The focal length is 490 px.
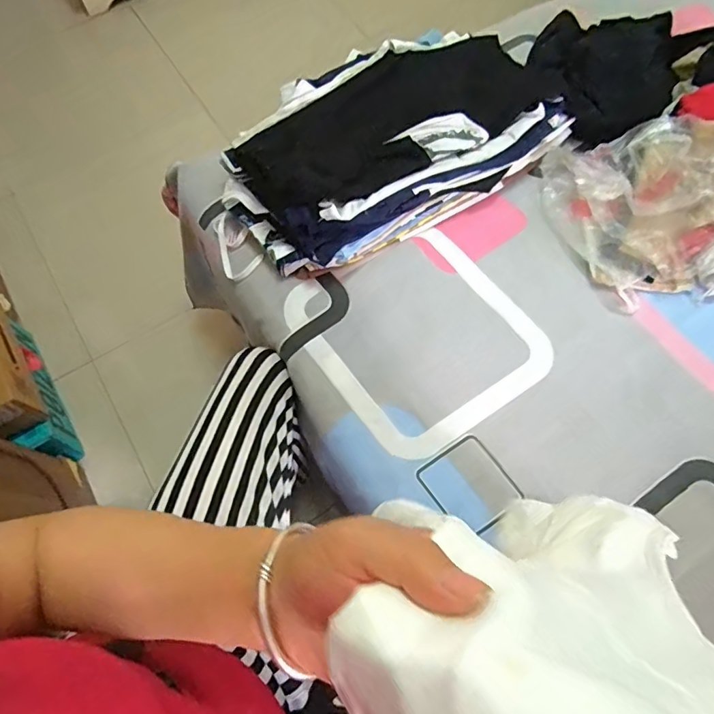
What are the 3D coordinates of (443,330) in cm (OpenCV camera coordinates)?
(11.6, -3.6, 65.8)

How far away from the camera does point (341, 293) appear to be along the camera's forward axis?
686 mm

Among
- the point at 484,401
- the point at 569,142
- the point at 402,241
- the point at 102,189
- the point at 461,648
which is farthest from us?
the point at 102,189

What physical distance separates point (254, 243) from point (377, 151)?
0.706 feet

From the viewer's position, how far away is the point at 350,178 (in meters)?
0.644

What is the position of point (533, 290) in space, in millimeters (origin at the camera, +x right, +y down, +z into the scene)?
(246, -93, 691)

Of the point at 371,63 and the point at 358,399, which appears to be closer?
the point at 358,399

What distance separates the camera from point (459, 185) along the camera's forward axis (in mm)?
692

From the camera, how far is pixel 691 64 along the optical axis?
793mm

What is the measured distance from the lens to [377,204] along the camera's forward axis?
0.643m

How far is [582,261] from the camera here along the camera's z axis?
690 millimetres

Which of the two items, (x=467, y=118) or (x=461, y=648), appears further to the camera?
(x=467, y=118)

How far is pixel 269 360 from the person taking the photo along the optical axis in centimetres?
68.3

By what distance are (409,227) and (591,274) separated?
260 millimetres

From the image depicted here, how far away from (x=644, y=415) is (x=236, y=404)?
0.507m

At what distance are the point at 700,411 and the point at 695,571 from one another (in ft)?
0.622

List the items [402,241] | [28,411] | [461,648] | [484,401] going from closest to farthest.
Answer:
[461,648], [484,401], [402,241], [28,411]

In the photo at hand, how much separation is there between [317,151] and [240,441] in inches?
15.14

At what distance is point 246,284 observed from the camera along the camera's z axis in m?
0.720

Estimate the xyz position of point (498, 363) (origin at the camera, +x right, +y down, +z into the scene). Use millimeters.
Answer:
(184, 8, 642)

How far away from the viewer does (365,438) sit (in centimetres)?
62.7

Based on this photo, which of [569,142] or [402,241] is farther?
[569,142]

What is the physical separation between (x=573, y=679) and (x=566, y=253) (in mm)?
652
